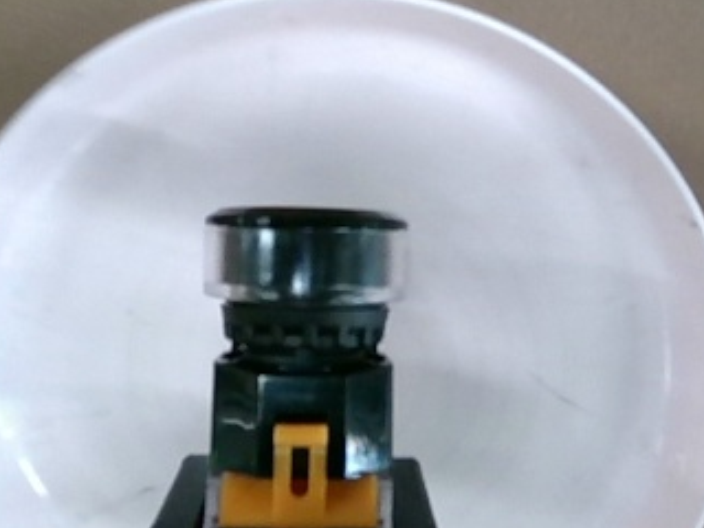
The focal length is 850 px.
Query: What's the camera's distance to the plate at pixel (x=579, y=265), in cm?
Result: 19.9 centimeters, roughly.
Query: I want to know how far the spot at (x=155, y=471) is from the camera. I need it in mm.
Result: Approximately 217 millimeters.
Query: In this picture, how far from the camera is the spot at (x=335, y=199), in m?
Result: Its depth is about 0.197 meters.
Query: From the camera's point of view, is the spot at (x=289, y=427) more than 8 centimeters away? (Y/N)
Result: Y
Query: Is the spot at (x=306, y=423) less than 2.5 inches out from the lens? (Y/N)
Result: N
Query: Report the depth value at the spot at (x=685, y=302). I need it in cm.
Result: Roughly 19.3 centimeters.
